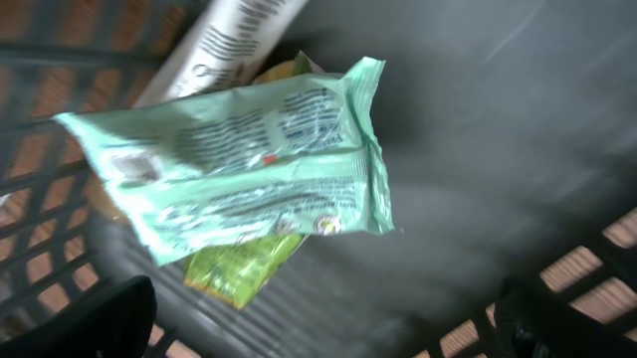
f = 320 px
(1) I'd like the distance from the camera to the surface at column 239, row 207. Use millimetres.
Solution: 135 millimetres.
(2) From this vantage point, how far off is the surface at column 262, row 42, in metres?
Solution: 0.153 metres.
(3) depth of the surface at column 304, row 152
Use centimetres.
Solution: 12.4 centimetres.
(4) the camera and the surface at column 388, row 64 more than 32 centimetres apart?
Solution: No.
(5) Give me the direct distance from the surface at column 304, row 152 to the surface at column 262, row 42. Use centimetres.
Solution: 6.6 centimetres.
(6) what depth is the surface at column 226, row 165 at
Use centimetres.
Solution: 12.6 centimetres.
